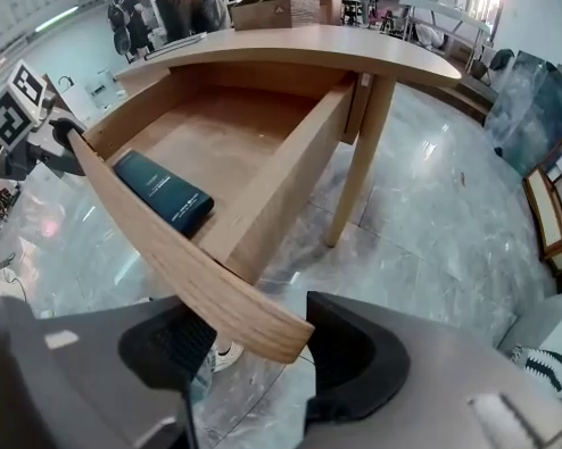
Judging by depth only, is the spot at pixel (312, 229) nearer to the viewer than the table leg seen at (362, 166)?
No
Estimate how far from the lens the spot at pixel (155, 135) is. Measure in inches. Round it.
9
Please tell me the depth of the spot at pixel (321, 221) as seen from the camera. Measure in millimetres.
529
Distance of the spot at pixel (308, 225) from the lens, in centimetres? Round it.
52
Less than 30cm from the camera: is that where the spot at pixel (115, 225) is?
No
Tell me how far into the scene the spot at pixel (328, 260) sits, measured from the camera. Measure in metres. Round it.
0.47
